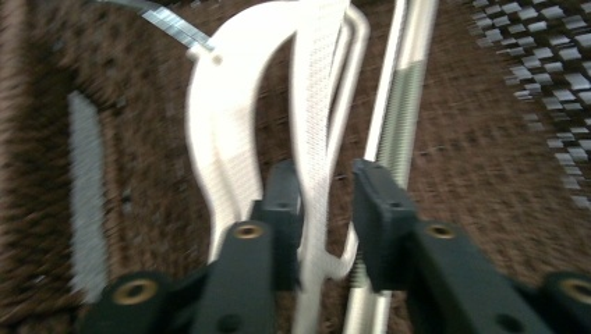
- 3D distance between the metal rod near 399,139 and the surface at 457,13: 0.127 metres
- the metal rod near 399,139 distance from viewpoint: 0.203 metres
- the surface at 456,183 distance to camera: 0.192 metres
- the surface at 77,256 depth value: 0.097 metres
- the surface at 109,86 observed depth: 0.142 metres
